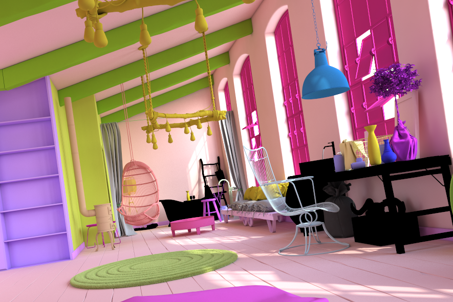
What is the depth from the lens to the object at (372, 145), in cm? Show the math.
Edges: (369, 125), (375, 165)
Actual size across the line of sight ≈ 39.0 cm
Apparent size = sqrt((375 - 369)^2 + (165 - 125)^2) = 40 px
Focal length ≈ 450 px
Distance from the camera = focal length * actual size / apparent size = 450 * 39.0 / 40 = 438.8 cm
